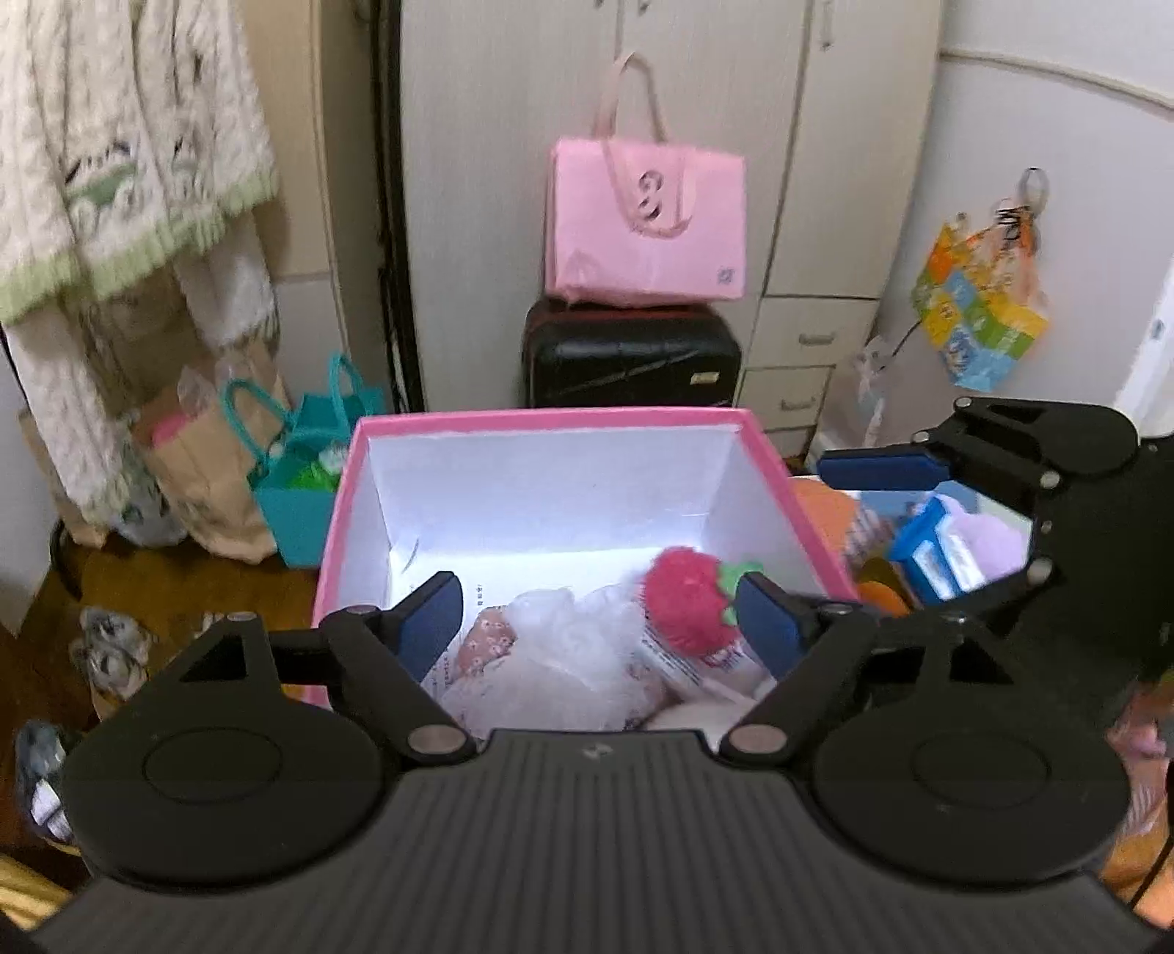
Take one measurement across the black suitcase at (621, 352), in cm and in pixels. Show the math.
Actual span ≈ 36.0 cm
Endpoints: (523, 352), (740, 352)
Span in the image = 740 − 523 = 217 px
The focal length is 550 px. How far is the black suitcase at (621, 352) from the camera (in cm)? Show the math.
Distance = focal length × actual span ÷ span in the image = 550 × 36.0 ÷ 217 = 91.2 cm
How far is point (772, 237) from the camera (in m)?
1.00
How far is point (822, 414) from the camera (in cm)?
134.3
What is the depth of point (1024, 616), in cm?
10.5
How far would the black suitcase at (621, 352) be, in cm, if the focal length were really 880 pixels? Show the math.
Distance = focal length × actual span ÷ span in the image = 880 × 36.0 ÷ 217 = 146.0 cm
